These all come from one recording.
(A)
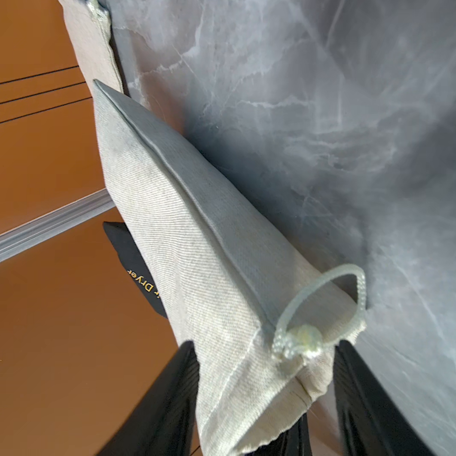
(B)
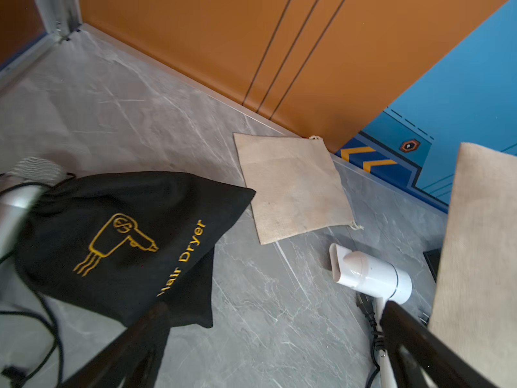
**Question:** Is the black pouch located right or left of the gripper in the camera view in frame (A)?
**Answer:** left

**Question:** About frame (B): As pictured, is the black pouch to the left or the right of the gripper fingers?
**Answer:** left

